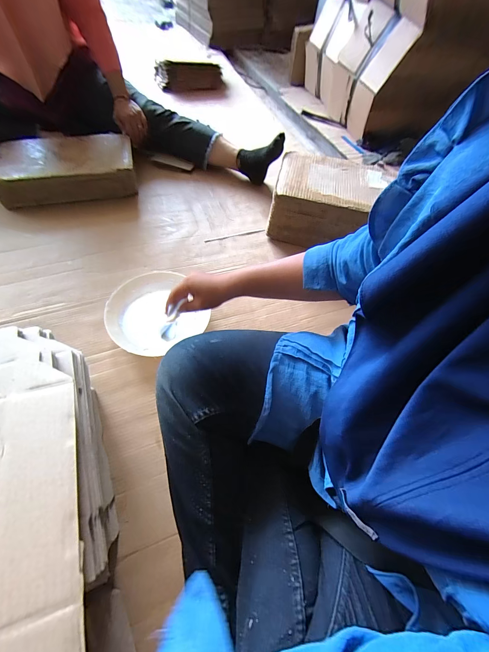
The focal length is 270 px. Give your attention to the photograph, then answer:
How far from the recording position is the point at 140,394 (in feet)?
1.685

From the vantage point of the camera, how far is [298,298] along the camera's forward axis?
475mm

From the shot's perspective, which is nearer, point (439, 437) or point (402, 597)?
point (439, 437)

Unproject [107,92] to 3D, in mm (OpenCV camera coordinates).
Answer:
(-463, -789, 868)

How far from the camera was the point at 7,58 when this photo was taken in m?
0.755

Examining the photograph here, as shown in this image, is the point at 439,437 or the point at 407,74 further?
the point at 407,74

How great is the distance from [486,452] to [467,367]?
47 millimetres

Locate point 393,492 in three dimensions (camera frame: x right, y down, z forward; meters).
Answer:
(0.103, 0.116, 0.192)

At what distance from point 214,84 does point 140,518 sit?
1.905 metres

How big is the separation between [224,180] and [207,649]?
1.058 m

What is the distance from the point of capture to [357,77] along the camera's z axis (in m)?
1.125

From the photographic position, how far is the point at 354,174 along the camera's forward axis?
2.476 feet

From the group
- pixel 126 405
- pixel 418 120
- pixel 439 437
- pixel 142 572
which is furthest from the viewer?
pixel 418 120

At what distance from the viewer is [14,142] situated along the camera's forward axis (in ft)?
2.561

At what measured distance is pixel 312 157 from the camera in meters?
0.760

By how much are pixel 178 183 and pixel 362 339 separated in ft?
2.877

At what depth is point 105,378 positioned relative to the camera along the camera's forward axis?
52.7 centimetres

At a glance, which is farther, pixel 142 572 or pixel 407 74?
pixel 407 74

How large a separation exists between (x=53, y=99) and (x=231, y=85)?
984 millimetres

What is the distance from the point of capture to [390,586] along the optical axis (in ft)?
0.935

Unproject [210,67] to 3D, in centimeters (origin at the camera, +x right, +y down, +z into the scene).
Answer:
(-17.8, -131.8, 132.4)

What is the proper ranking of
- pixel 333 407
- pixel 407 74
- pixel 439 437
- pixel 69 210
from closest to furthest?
1. pixel 439 437
2. pixel 333 407
3. pixel 69 210
4. pixel 407 74

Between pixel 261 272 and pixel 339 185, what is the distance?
440 mm
